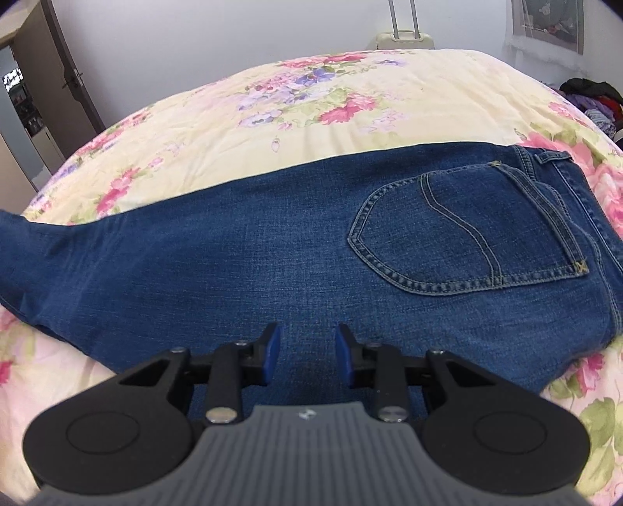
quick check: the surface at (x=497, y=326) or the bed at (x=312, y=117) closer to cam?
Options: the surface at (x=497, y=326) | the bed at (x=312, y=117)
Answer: the surface at (x=497, y=326)
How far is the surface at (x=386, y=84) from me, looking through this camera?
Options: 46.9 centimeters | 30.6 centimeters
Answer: 46.9 centimeters
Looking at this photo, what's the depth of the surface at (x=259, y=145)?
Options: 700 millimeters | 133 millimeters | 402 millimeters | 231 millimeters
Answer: 402 millimeters
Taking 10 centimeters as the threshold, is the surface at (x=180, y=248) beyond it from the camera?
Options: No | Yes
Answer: Yes
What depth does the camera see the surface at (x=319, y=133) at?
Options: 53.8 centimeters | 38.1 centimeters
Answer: 38.1 centimeters
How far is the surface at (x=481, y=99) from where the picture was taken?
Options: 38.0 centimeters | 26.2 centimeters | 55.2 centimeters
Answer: 38.0 centimeters
